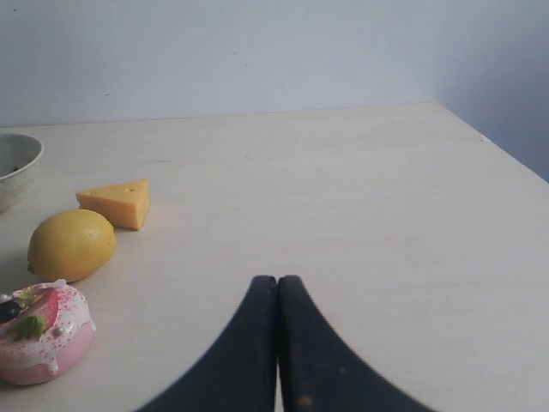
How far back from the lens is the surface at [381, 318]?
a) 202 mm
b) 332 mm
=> b)
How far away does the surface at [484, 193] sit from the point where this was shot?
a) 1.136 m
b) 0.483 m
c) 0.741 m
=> b)
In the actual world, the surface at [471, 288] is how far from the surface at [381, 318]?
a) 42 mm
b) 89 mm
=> b)
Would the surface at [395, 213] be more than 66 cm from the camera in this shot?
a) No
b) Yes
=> a)
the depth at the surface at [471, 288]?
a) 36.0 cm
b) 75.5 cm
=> a)
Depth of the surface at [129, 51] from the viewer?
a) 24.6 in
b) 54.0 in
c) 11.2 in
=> a)
